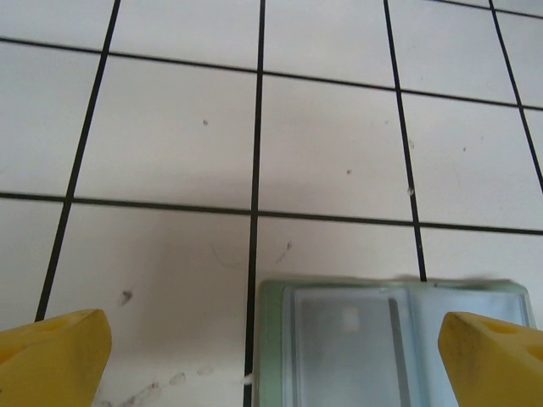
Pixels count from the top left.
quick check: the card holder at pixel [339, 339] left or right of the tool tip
Right.

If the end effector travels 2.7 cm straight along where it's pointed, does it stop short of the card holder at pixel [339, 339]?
Yes.

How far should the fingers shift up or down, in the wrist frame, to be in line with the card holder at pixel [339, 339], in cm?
Down: 6.5 cm.

